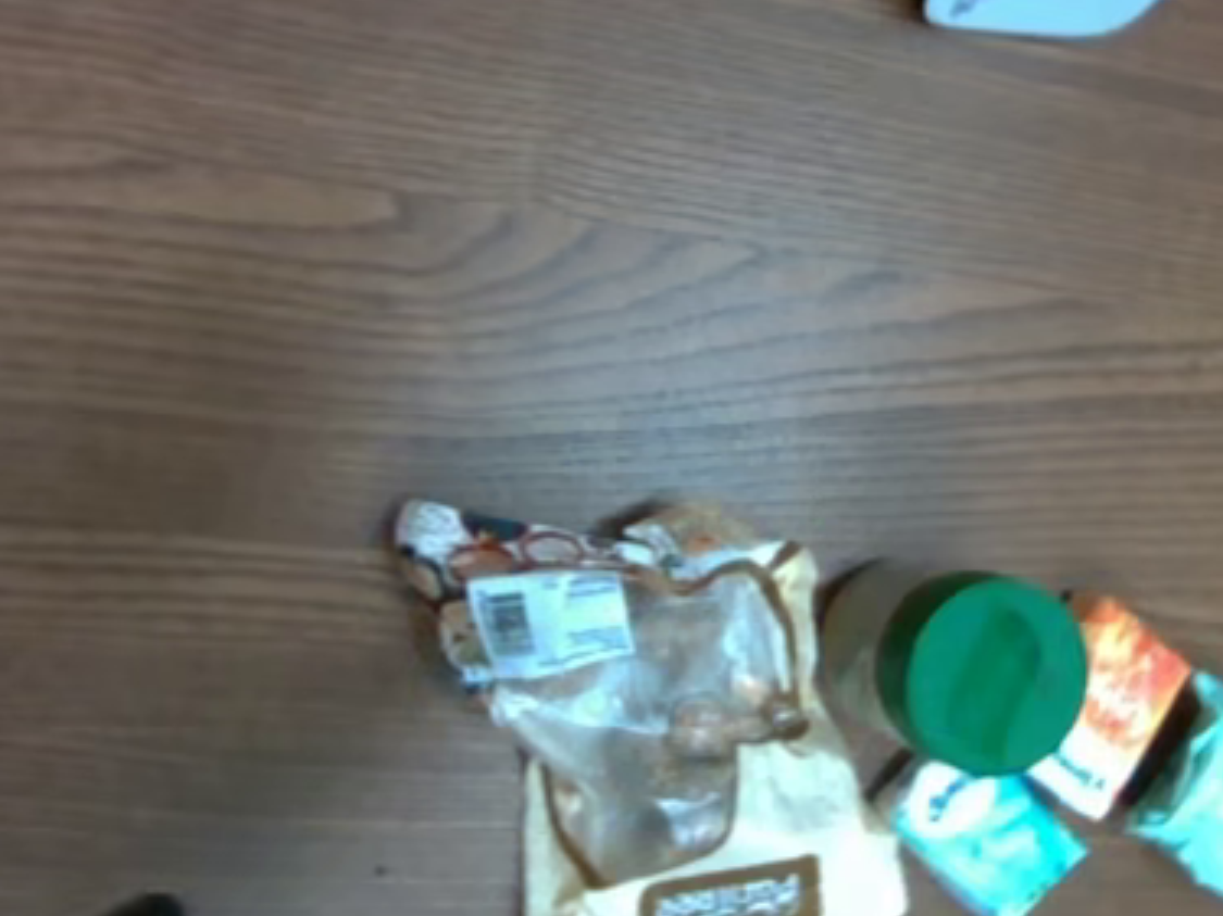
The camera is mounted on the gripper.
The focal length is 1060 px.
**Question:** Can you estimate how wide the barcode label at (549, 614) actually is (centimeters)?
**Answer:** Approximately 4.9 cm.

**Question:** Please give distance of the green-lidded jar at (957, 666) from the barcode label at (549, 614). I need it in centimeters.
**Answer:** Approximately 13.2 cm.

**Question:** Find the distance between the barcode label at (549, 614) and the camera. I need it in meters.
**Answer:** Approximately 0.346 m.

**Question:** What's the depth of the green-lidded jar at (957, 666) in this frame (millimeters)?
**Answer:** Approximately 338 mm.

